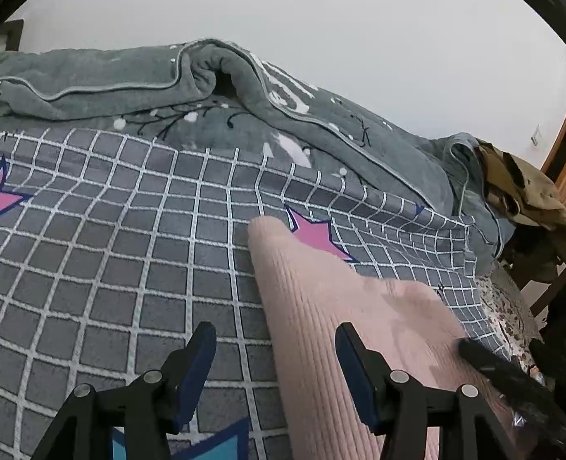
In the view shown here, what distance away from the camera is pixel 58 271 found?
0.155 m

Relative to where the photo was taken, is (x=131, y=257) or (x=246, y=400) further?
(x=131, y=257)

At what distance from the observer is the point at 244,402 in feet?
0.474

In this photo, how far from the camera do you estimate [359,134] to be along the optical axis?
1.533ft

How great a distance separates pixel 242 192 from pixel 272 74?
0.972ft

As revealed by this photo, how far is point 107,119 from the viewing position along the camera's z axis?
0.285m

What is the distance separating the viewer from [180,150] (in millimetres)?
326

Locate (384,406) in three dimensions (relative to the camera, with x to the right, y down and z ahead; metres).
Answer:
(0.034, 0.055, 0.063)

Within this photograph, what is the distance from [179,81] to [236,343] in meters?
0.368

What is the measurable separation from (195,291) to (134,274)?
0.058 metres

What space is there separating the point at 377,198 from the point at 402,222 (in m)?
0.093

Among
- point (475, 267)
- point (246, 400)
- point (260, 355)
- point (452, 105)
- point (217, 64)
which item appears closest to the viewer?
point (246, 400)

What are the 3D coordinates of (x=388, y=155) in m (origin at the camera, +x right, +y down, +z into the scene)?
(0.213, -0.155, 0.472)

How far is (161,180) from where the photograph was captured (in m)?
0.317

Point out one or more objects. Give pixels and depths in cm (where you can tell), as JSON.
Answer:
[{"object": "rumpled grey blanket", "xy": [197, 87], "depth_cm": 33.4}, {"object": "grey checked bedsheet", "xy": [115, 232], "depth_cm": 22.0}, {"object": "pink ribbed knit garment", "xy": [334, 318]}]

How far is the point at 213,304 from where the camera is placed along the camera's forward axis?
0.207m

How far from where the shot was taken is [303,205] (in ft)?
1.328

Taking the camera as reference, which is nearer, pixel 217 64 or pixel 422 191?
pixel 217 64
